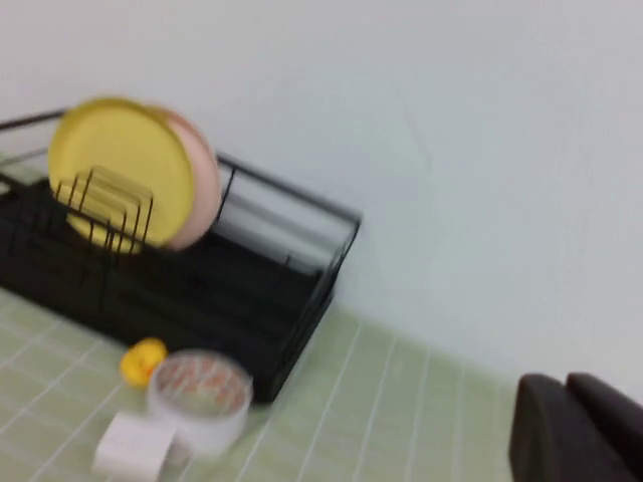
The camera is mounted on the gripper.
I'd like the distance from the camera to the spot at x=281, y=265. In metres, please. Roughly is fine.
Somewhere near 0.76 m.

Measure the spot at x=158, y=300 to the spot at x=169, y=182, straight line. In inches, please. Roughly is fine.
Roughly 6 in in a straight line.

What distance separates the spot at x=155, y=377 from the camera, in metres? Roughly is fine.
0.51 m from the camera.

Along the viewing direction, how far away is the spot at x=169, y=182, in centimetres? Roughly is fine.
I'd estimate 70 cm.

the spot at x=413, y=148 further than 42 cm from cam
Yes.

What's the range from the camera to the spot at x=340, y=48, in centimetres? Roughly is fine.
Estimated at 66 cm.

